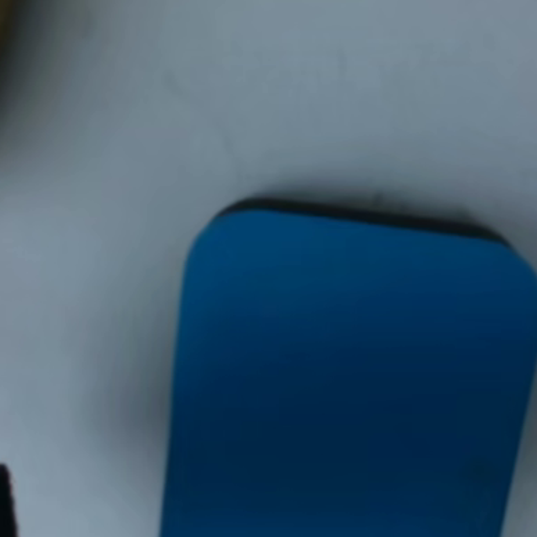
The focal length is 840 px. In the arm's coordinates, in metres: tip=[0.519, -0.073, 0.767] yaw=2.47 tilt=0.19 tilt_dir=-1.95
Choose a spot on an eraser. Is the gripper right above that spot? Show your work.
Eraser: at (348, 410)
Where the gripper would land: (300, 439)
Offset right in the image ≈ 0.008 m
Offset up in the image ≈ 0.005 m
Image right, in the arm's axes = (cos(yaw), sin(yaw)) = (cos(2.47), sin(2.47)) = (-0.783, 0.622)
Image up, in the arm's axes = (-sin(yaw), cos(yaw)) = (-0.622, -0.783)
Move = offset right · image right + offset up · image up = 0.008 · (-0.783, 0.622) + 0.005 · (-0.622, -0.783) = (-0.009, 0.001) m
Target = tip + move = (0.519, -0.073) + (-0.009, 0.001) = (0.510, -0.072) m
Length of the move = √((-0.009)² + 0.001²) = 0.009 m
Lined up (within 0.02 m)? 0.009 < 0.02, so yes
